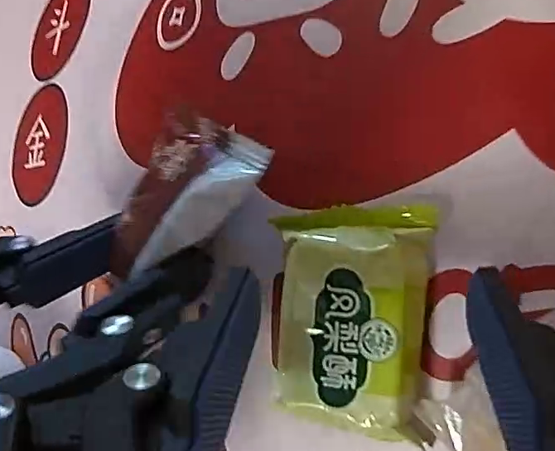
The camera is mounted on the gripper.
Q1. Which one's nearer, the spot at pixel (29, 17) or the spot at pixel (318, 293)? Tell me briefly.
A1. It looks like the spot at pixel (318, 293) is nearer.

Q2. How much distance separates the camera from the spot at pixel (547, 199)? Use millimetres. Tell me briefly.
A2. It's about 122 mm away.

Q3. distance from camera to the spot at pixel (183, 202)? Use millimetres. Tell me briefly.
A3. The spot at pixel (183, 202) sits about 150 mm away.

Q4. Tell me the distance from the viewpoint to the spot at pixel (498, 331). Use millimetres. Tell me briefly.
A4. Estimated at 94 mm.

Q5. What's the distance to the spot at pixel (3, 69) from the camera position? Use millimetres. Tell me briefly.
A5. Somewhere near 281 mm.

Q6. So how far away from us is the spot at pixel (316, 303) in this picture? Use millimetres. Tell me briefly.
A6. I'd estimate 137 mm.

